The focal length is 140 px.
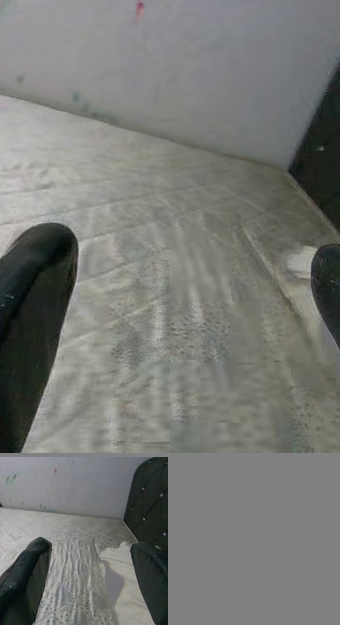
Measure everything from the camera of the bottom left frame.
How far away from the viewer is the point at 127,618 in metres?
0.407

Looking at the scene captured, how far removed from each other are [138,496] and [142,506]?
130 mm

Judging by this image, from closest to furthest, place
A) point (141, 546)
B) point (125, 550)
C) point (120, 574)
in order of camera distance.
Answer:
point (141, 546) → point (120, 574) → point (125, 550)

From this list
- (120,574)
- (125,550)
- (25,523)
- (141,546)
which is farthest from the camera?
(25,523)

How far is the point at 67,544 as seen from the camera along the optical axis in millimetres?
930

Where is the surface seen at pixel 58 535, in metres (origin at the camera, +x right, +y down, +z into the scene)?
(-0.186, -0.039, 1.025)

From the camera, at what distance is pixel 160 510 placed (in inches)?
32.56

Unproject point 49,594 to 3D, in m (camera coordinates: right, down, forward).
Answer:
(-0.138, 0.217, 0.574)

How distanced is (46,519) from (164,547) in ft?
3.108

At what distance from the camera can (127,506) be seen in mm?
1347

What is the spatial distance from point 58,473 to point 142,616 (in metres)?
1.282

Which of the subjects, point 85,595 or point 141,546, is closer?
point 141,546

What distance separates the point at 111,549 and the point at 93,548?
212 mm

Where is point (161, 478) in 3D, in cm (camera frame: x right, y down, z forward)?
(45.2, -36.4, 84.3)

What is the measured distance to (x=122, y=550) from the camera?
66.9 centimetres

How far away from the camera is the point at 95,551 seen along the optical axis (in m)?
0.893

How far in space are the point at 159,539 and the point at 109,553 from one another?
0.337 m

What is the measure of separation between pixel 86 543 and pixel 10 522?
2.157 feet

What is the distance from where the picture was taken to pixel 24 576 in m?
0.060

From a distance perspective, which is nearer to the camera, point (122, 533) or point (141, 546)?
point (141, 546)

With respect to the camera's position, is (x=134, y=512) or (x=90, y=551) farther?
(x=134, y=512)

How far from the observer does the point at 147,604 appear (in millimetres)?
85

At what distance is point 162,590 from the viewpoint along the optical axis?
6.8cm
